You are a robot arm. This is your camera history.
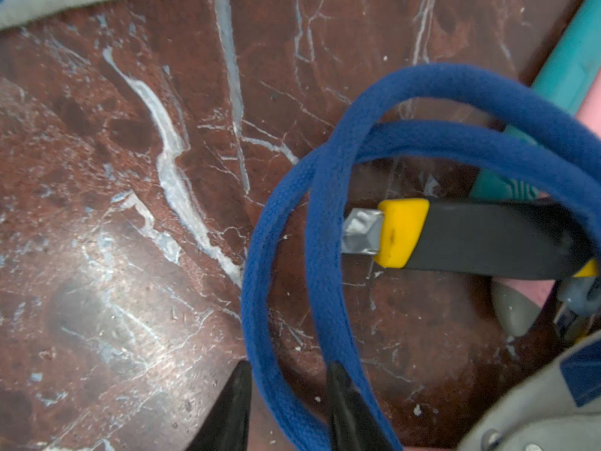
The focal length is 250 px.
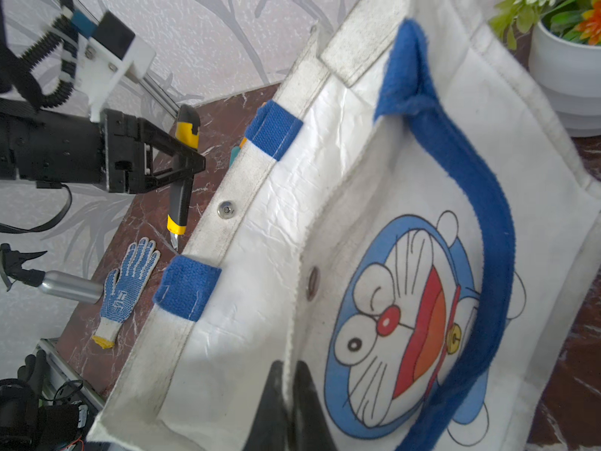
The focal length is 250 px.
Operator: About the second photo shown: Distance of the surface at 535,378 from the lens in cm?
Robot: 22.3cm.
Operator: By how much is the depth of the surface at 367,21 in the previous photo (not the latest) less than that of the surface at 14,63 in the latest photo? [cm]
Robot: 3.9cm.
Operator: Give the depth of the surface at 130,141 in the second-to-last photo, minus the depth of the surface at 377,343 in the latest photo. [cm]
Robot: -2.7cm.
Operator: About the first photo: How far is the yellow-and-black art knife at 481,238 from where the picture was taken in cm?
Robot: 12.0cm.
